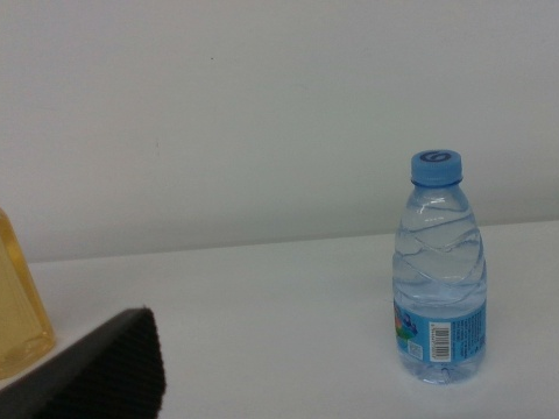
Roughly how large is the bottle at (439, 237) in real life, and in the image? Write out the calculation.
Physical size ≈ 16.1 cm
Endpoints: (439, 150), (439, 383)
Apparent size = 383 - 150 = 233 px
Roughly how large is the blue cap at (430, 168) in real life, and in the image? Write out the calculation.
Physical size ≈ 2.9 cm
Endpoints: (411, 168), (460, 168)
Apparent size = 460 - 411 = 49 px
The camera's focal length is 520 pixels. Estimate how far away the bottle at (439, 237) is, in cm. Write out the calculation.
Distance = focal length × physical size / apparent size = 520 × 16.1 / 233 = 35.9 cm
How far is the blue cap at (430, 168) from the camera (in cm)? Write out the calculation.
Distance = focal length × physical size / apparent size = 520 × 2.9 / 49 = 30.8 cm
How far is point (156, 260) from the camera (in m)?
0.588
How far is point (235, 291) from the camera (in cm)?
51.6
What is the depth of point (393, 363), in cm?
40.2
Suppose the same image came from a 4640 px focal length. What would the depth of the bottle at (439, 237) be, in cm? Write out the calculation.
Distance = focal length × physical size / apparent size = 4640 × 16.1 / 233 = 320.6 cm
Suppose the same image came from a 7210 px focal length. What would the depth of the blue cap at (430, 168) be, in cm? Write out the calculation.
Distance = focal length × physical size / apparent size = 7210 × 2.9 / 49 = 426.7 cm
